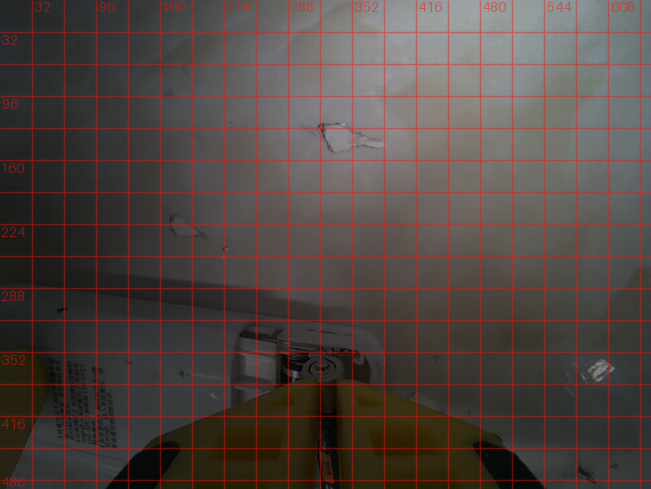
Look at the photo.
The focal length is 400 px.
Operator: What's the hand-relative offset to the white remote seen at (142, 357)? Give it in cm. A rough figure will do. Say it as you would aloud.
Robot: left: five centimetres, up: zero centimetres, forward: one centimetre
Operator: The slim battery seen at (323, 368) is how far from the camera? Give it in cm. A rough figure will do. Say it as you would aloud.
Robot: nine centimetres
